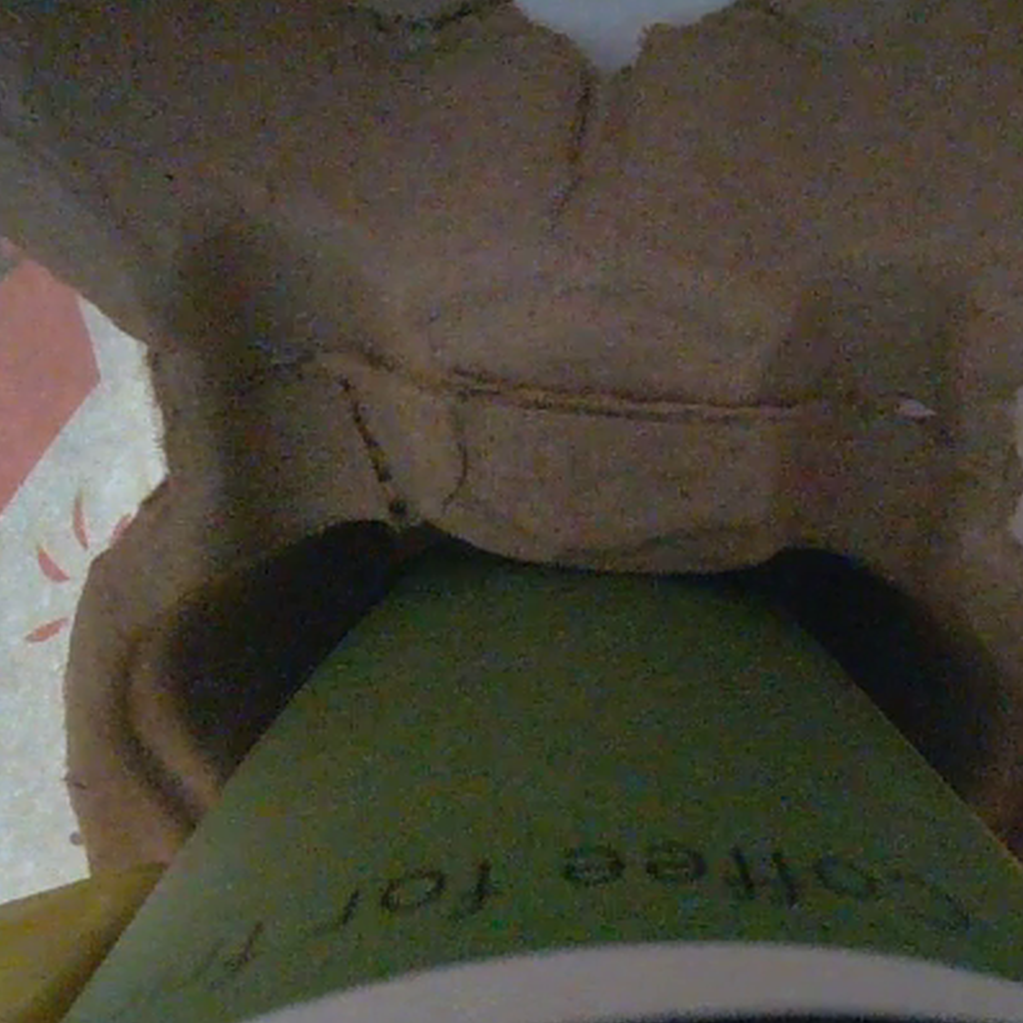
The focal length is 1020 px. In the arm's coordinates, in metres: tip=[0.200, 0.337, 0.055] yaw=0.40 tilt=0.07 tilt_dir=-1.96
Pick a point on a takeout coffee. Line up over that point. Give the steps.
Takeout coffee: at (586, 810)
Where the gripper would land: (655, 620)
Offset right in the image ≈ -0.003 m
Offset up in the image ≈ 0.029 m (measured parallel to the ground, though from here the point appears below the landing spot)
Image right, in the arm's axes = (cos(yaw), sin(yaw)) = (cos(0.40), sin(0.40)) = (0.921, 0.389)
Image up, in the arm's axes = (-sin(yaw), cos(yaw)) = (-0.389, 0.921)
Move = offset right × image right + offset up × image up = -0.003 × (0.921, 0.389) + 0.029 × (-0.389, 0.921) = (-0.014, 0.026) m
Target = tip + move = (0.200, 0.337) + (-0.014, 0.026) = (0.186, 0.363) m
Distance to move = √((-0.014)² + 0.026²) = 0.030 m
Already lined up (within 0.02 m)? 0.030 ≥ 0.02, so no
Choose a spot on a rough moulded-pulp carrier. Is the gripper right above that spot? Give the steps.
Rough moulded-pulp carrier: at (586, 246)
Where the gripper would land: (655, 620)
Offset right in the image ≈ -0.006 m
Offset up in the image ≈ 0.055 m
Image right, in the arm's axes = (cos(yaw), sin(yaw)) = (cos(0.40), sin(0.40)) = (0.921, 0.389)
Image up, in the arm's axes = (-sin(yaw), cos(yaw)) = (-0.389, 0.921)
Move = offset right × image right + offset up × image up = -0.006 × (0.921, 0.389) + 0.055 × (-0.389, 0.921) = (-0.027, 0.048) m
Target = tip + move = (0.200, 0.337) + (-0.027, 0.048) = (0.173, 0.385) m
Distance to move = √((-0.027)² + 0.048²) = 0.055 m
Lined up (within 0.02 m)? 0.055 ≥ 0.02, so no
